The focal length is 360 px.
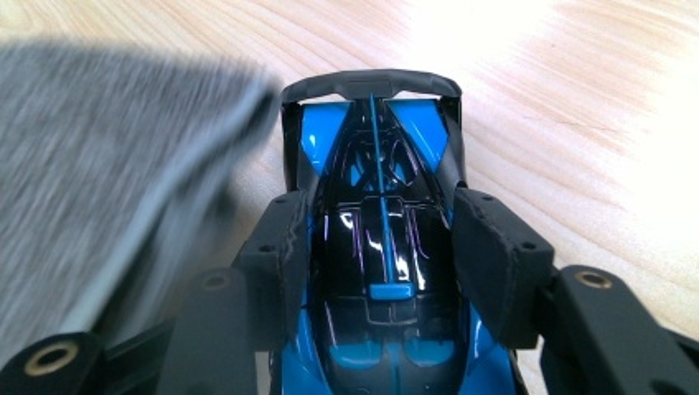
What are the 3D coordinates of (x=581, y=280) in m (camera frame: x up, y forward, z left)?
(-0.015, 0.065, -0.043)

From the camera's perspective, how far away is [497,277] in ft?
0.241

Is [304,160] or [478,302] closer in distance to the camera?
[478,302]

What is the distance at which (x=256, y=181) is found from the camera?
15.5 cm

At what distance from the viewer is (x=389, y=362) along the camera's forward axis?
0.081 m

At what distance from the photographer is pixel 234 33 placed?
0.213 meters

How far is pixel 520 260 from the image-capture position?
2.65 inches

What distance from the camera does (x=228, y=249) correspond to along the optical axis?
0.431 feet

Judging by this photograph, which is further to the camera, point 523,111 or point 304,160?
point 523,111

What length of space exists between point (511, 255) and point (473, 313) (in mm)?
23

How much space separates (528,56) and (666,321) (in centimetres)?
13.8

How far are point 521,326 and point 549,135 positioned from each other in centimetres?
11.9

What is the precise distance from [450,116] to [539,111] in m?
0.075

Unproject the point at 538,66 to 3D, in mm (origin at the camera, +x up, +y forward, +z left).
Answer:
(69, 186, -99)

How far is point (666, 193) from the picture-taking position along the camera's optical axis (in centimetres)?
14.3

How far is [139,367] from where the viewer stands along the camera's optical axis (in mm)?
57

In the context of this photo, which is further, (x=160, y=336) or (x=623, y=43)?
(x=623, y=43)
